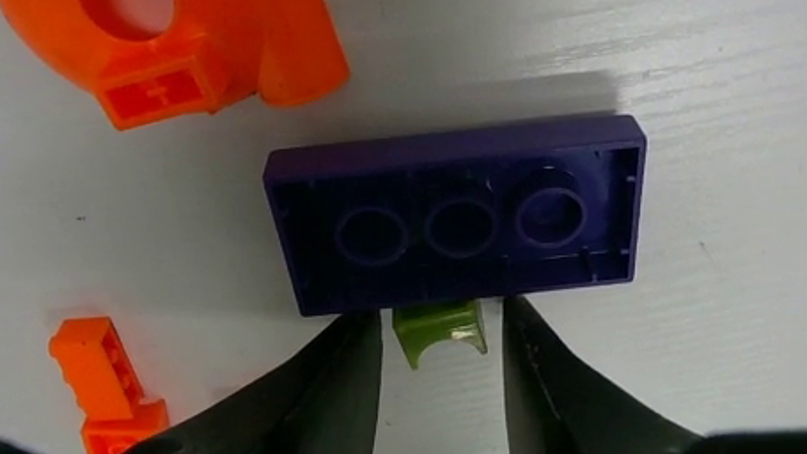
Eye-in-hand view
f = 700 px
**If a sheet were pulled sideways across the picture so it covered the lime-green lego at (446, 321) before the smaller orange-red lego at (121, 419), which side would it come from, right or left?**
right

**If a banner gradually covered the image from the top down, which of the purple lego at (524, 206) or the smaller orange-red lego at (121, 419) would be hidden first?**
the purple lego

**Which piece, left or right, would the smaller orange-red lego at (121, 419) land in if the picture were sliced top to bottom at a point between the purple lego at (524, 206) and the smaller orange-red lego at (121, 419)?**
left

